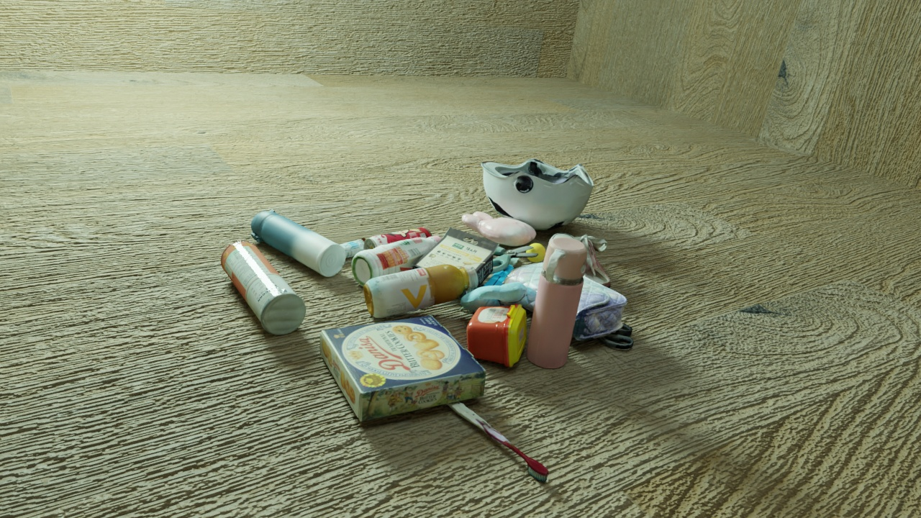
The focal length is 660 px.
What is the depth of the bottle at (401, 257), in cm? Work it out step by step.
Opposite edges: (352, 270), (440, 239)
True size across the line of sight ≈ 17.5 cm
Size in pixels = sqrt((440 - 352)^2 + (270 - 239)^2) = 93 px
Depth = focal length * true size / size in pixels = 660 * 17.5 / 93 = 124.2 cm
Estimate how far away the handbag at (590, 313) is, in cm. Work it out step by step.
Opposite edges: (507, 276), (621, 326)
True size across the line of sight ≈ 21.4 cm
Size in pixels = sqrt((621 - 507)^2 + (326 - 276)^2) = 124 px
Depth = focal length * true size / size in pixels = 660 * 21.4 / 124 = 113.9 cm
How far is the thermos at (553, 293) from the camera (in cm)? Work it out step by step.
Opposite edges: (570, 236), (543, 368)
True size across the line of sight ≈ 20.1 cm
Size in pixels = sqrt((570 - 543)^2 + (368 - 236)^2) = 135 px
Depth = focal length * true size / size in pixels = 660 * 20.1 / 135 = 98.3 cm
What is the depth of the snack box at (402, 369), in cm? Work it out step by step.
Opposite edges: (334, 379), (469, 352)
True size across the line of sight ≈ 19.4 cm
Size in pixels = sqrt((469 - 334)^2 + (379 - 352)^2) = 138 px
Depth = focal length * true size / size in pixels = 660 * 19.4 / 138 = 92.8 cm
